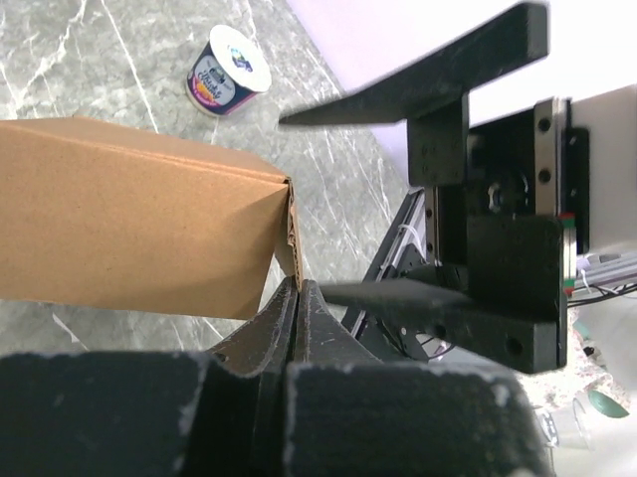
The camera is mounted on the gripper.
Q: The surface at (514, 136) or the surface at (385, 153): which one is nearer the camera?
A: surface at (514, 136)
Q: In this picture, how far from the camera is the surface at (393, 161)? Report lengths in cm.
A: 74.5
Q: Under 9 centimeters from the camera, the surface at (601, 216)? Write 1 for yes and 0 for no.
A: 0
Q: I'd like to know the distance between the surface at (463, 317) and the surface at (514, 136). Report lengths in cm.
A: 8.4
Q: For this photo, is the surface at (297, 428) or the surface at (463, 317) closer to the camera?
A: surface at (297, 428)
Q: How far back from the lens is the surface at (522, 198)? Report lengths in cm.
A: 17.1
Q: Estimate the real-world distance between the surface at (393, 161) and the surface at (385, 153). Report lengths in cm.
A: 2.8
